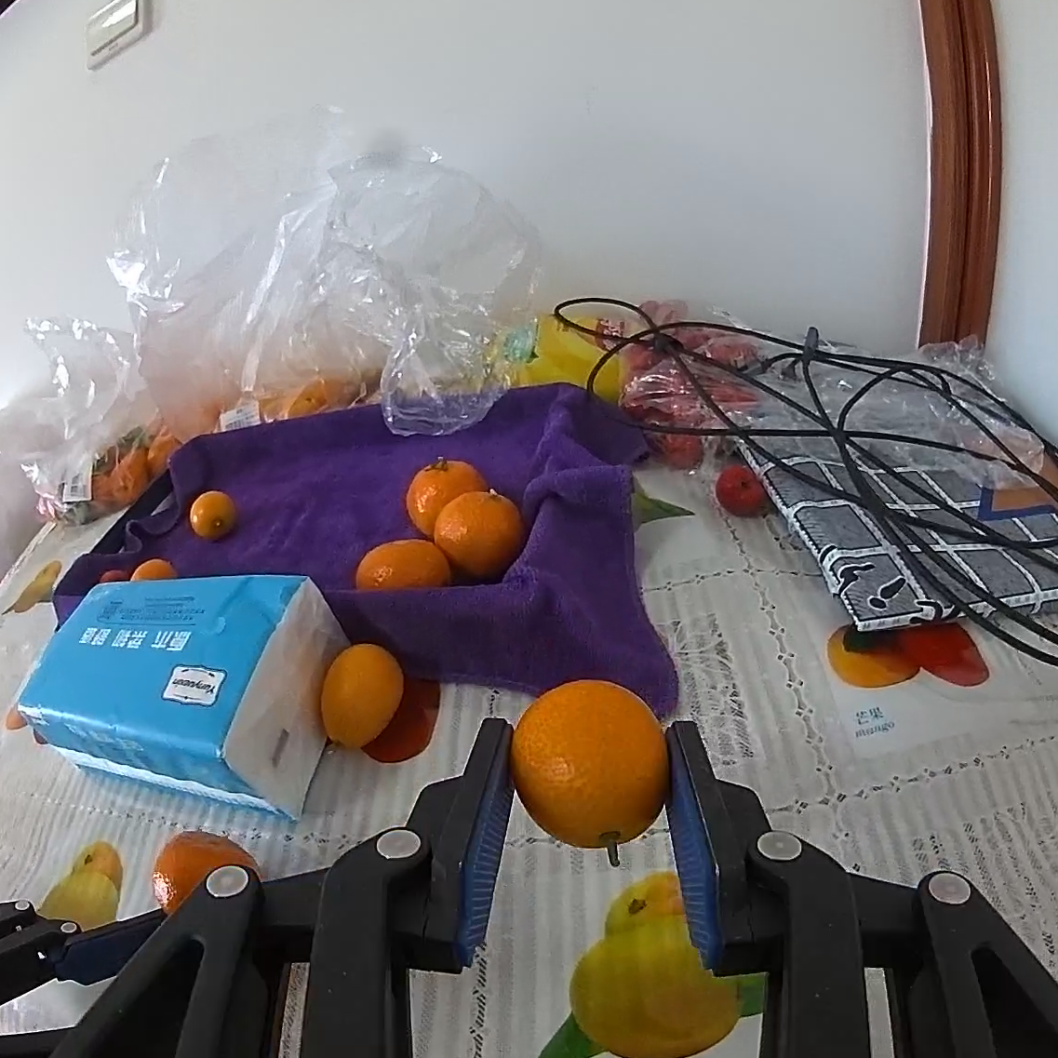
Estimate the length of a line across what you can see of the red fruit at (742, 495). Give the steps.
Actual size ≈ 3.1 cm
Opposite edges: (722, 471), (758, 514)
Size in the image = √((758 − 722)² + (514 − 471)²) = 56 px
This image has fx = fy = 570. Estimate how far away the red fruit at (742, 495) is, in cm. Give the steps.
Depth = focal length × actual size / size in the image = 570 × 3.1 / 56 = 31.6 cm
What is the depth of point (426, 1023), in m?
0.132
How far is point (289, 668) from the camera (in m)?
0.192
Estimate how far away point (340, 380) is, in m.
0.398
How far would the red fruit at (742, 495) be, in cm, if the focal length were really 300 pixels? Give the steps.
Depth = focal length × actual size / size in the image = 300 × 3.1 / 56 = 16.6 cm
